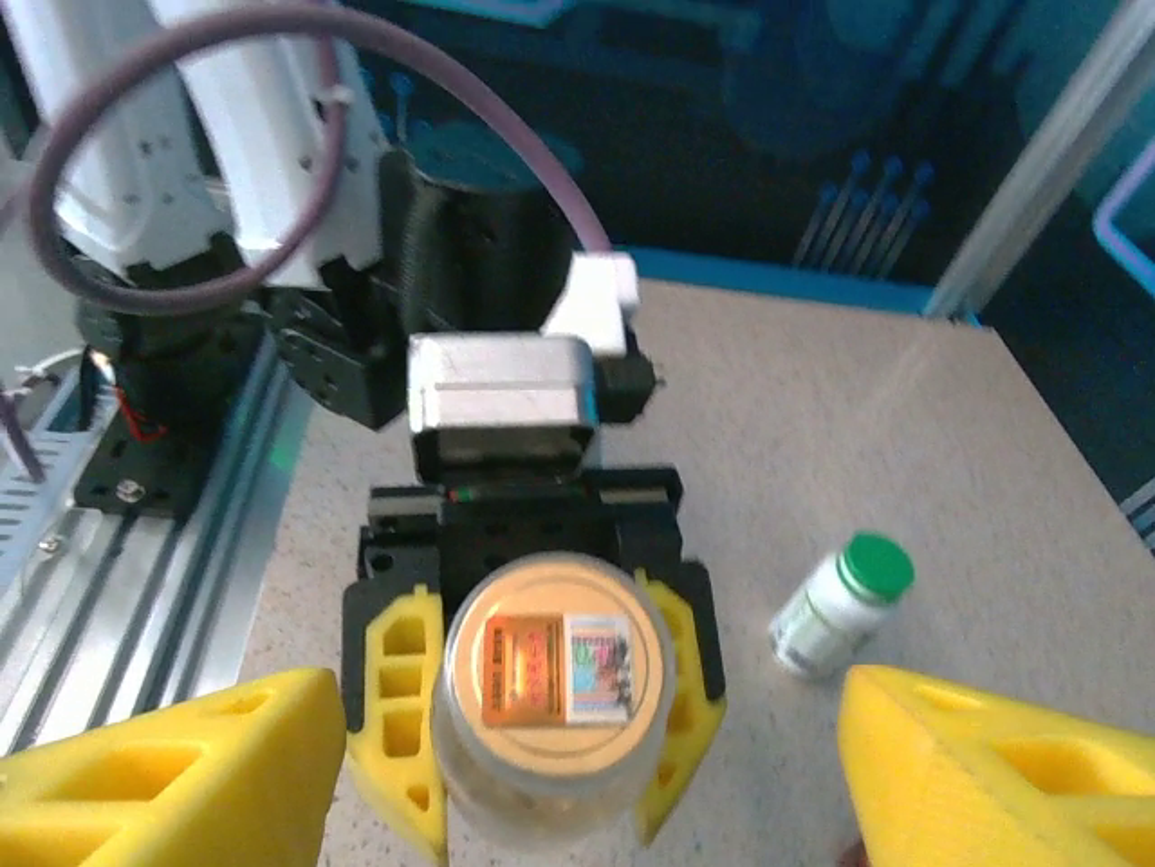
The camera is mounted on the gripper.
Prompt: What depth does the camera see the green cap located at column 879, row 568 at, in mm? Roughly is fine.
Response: 389 mm

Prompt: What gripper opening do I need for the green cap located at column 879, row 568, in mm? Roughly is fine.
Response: 41 mm

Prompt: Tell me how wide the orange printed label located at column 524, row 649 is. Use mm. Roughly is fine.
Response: 13 mm

